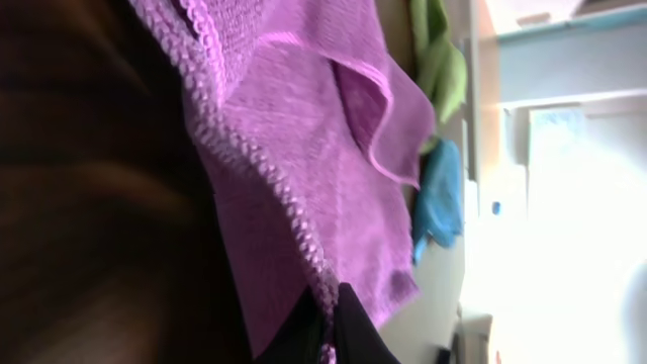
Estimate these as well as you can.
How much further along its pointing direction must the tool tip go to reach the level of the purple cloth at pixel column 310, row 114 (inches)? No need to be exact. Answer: 4 in.
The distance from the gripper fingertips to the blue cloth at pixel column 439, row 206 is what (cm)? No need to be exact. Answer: 33 cm.
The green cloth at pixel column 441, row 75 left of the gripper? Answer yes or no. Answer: No.
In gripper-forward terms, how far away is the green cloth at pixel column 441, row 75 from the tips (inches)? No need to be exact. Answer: 13 in.
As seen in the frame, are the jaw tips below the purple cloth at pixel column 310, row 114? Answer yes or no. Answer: Yes.
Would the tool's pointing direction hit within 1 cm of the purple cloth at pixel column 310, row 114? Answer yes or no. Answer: No.
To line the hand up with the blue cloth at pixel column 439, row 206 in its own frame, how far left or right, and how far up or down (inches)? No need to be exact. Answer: Right: 5 in, down: 5 in.
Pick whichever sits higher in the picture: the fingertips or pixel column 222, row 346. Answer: The fingertips.
